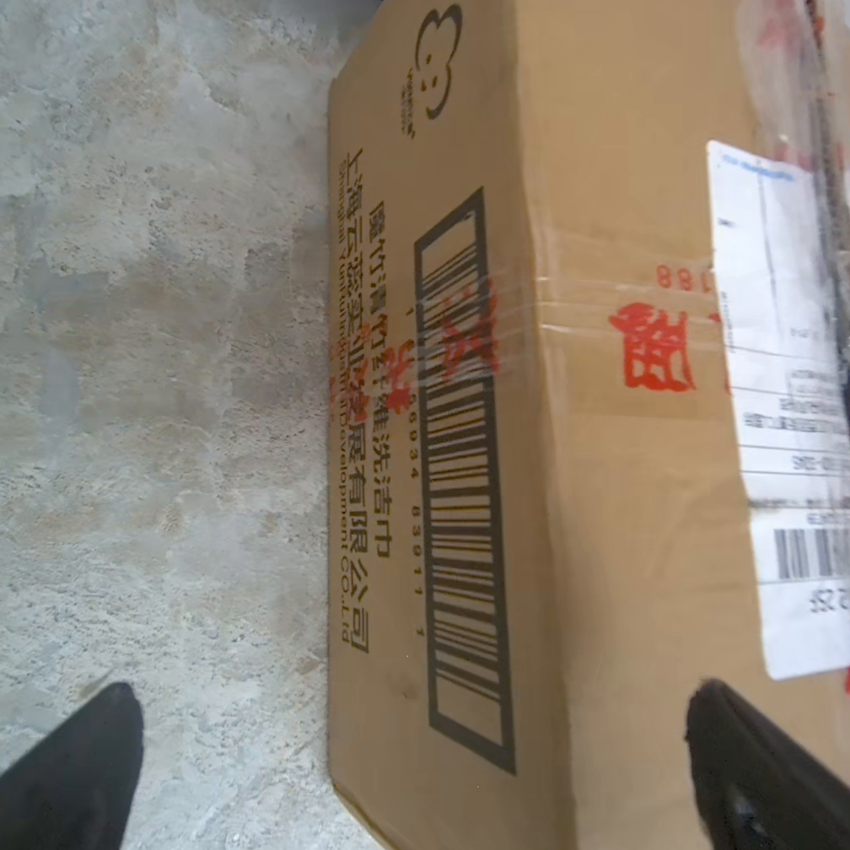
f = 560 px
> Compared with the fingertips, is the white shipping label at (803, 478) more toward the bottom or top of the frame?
top
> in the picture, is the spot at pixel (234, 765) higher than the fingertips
no
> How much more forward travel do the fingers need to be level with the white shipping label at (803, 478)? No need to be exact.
0.06 meters
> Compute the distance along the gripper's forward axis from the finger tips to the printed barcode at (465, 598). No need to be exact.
0.04 meters
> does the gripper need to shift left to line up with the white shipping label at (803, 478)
no
